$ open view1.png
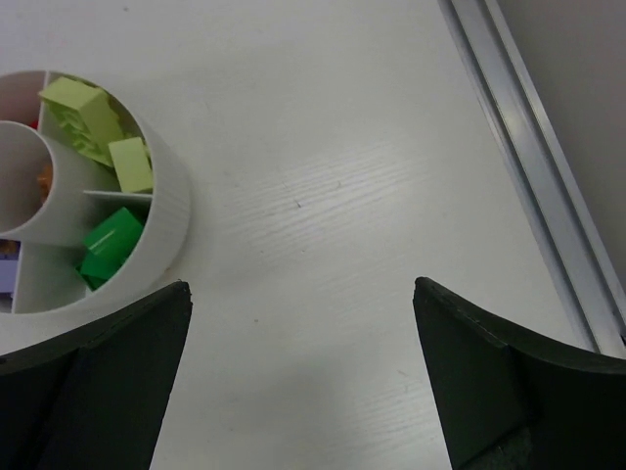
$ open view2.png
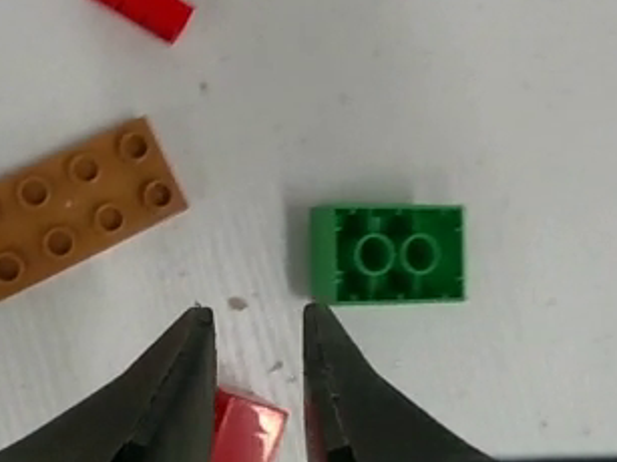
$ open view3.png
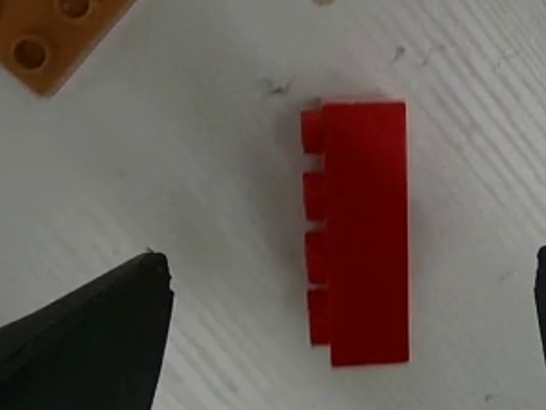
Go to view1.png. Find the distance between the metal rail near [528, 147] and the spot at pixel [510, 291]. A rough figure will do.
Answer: Roughly 5 inches in a straight line.
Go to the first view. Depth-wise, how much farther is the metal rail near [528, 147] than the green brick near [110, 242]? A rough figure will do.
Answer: The gap is 4 inches.
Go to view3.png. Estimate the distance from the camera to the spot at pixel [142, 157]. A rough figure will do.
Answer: It's 8 inches away.
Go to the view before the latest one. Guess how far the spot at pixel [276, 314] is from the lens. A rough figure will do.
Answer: 10 inches or so.
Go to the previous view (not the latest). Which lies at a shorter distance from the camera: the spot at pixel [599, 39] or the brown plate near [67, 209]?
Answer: The brown plate near [67, 209] is the nearer one.
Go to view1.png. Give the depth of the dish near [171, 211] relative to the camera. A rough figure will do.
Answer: The depth is 10 inches.
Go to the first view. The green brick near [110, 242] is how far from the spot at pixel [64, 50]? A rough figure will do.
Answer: Roughly 9 inches.
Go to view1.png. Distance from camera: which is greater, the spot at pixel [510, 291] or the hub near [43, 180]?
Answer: The spot at pixel [510, 291] lies farther out.
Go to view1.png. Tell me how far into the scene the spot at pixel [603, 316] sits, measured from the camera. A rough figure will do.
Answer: It's 13 inches away.
